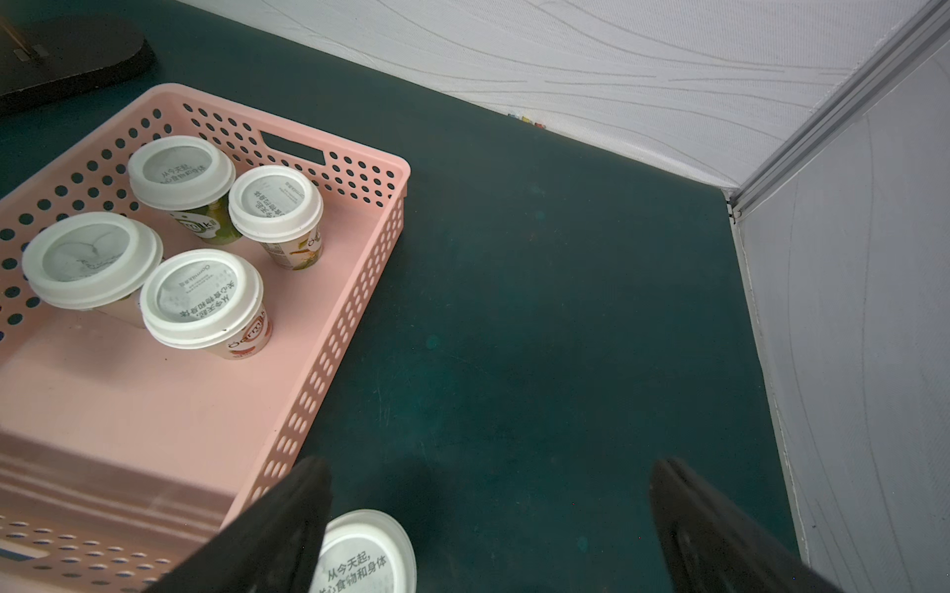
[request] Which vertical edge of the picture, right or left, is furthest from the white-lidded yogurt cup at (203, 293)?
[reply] Right
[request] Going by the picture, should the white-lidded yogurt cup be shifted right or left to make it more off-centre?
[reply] Left
